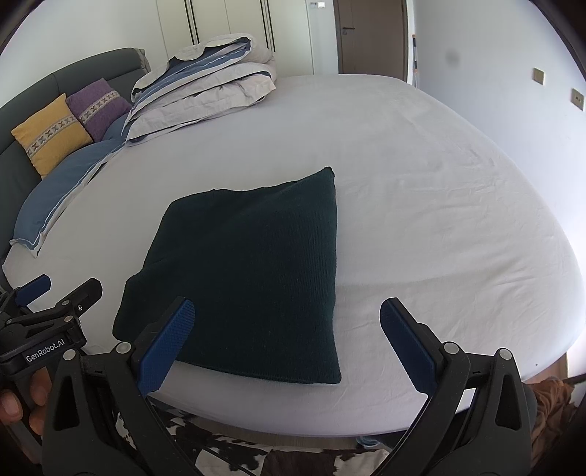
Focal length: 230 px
1. I want to know how far the folded duvet is from the camera. (in cm)
74.9
2. What is the depth value of the light grey sheet at pixel column 421, row 205? (in cm)
34.9
3. Does the photo show a dark green knitted garment? Yes or no?
yes
4. Between point column 342, row 141 and point column 241, row 84, what's closest to the camera?
point column 342, row 141
